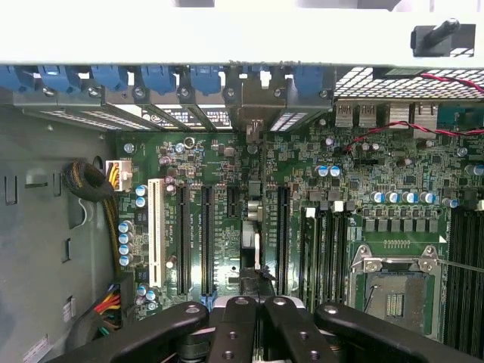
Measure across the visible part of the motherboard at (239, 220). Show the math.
Real size ≈ 27.7 cm
Edge pixels: (118, 212), (451, 236)
Size in pixels = √((451 - 118)² + (236 - 212)²) = 334 px
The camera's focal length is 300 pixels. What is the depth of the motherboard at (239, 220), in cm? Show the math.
Distance from the camera = focal length · real size / size in pixels = 300 · 27.7 / 334 = 24.9 cm
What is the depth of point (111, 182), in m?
0.210
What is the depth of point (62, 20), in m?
0.089
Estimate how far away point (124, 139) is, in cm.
24.2
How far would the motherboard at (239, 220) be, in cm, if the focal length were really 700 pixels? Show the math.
Distance from the camera = focal length · real size / size in pixels = 700 · 27.7 / 334 = 58.1 cm
